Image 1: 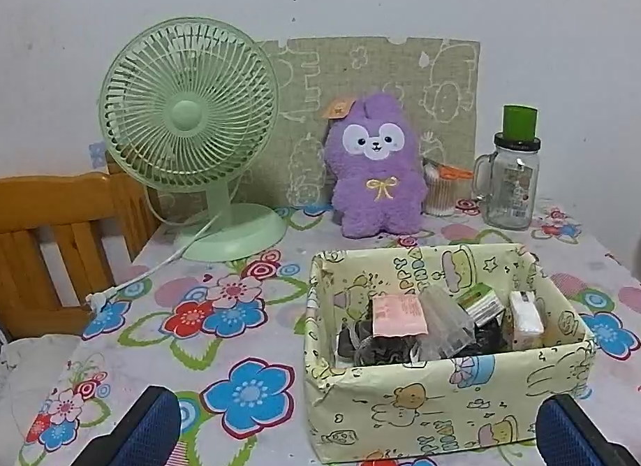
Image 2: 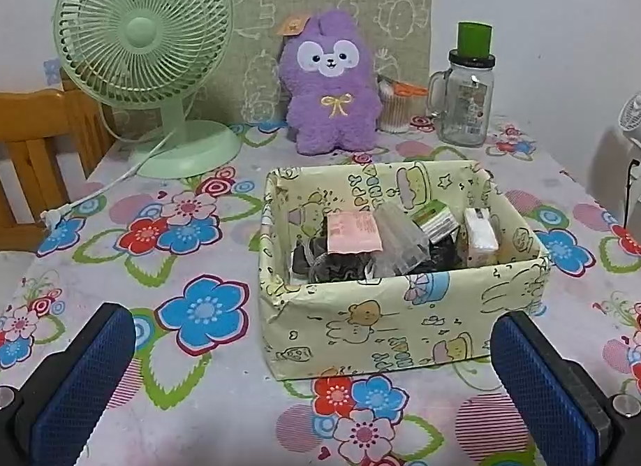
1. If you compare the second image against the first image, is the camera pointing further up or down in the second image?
down
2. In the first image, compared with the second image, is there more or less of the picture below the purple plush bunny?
less
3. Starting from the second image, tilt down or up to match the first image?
up
